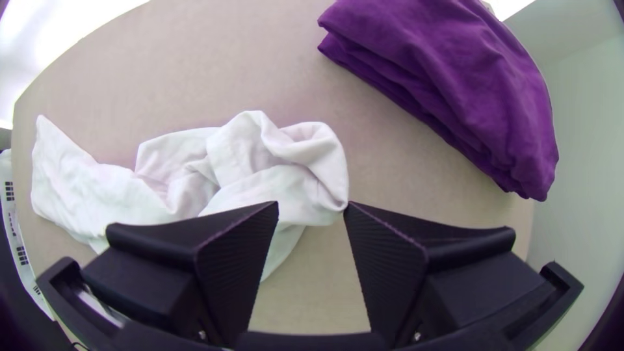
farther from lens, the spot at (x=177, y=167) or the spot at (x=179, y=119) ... The spot at (x=179, y=119)
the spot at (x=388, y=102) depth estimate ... 221 millimeters
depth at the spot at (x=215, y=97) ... 203 millimeters
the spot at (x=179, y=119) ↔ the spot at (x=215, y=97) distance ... 46 millimeters
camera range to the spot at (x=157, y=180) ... 163 millimeters
